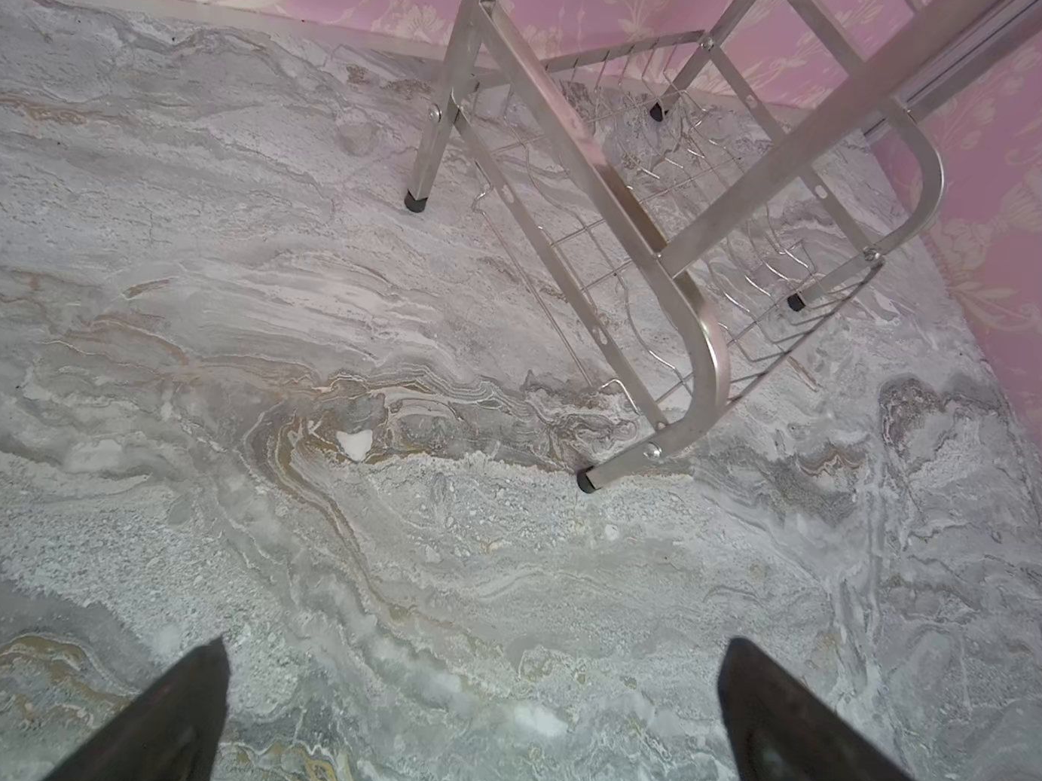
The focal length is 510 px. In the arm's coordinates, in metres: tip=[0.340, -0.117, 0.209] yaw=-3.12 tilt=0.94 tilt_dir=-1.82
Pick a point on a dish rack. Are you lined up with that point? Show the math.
Dish rack: at (672, 303)
Going straight down, the gripper lands at: (338, 642)
Error right in the picture ≈ 0.116 m
Error up in the picture ≈ 0.130 m
Picture right, in the arm's axes = (cos(yaw), sin(yaw)) = (cos(-3.12), sin(-3.12)) = (-1.000, -0.022)
Picture up, in the arm's axes = (-sin(yaw), cos(yaw)) = (0.022, -1.000)
Move = error right × picture right + error up × picture up = 0.116 × (-1.000, -0.022) + 0.130 × (0.022, -1.000) = (-0.113, -0.133) m
New position = tip + move = (0.340, -0.117) + (-0.113, -0.133) = (0.227, -0.250) m
Length of the move = √((-0.113)² + (-0.133)²) = 0.175 m
Lined up (within 0.02 m)? 0.175 ≥ 0.02, so no
